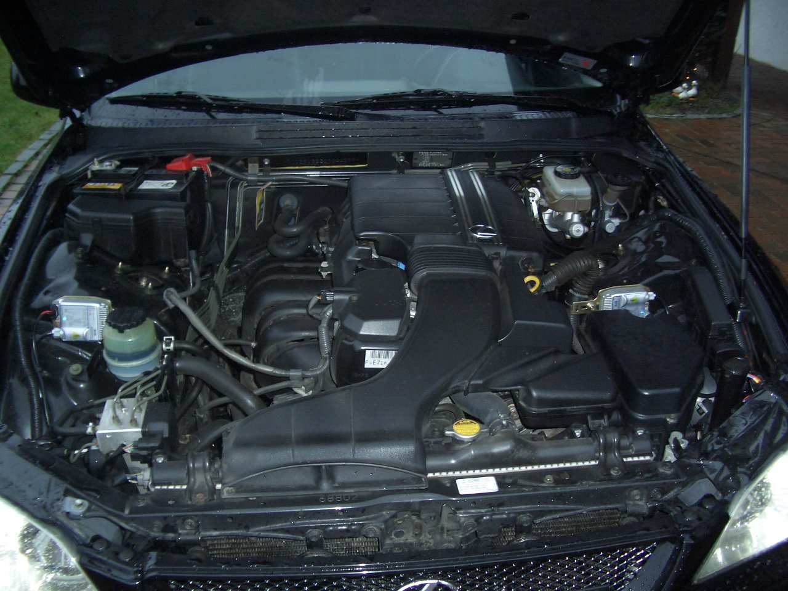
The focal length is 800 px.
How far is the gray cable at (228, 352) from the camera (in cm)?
134.0
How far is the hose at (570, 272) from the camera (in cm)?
151.0
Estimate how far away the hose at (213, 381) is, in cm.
130.5
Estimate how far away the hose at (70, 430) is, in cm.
128.0
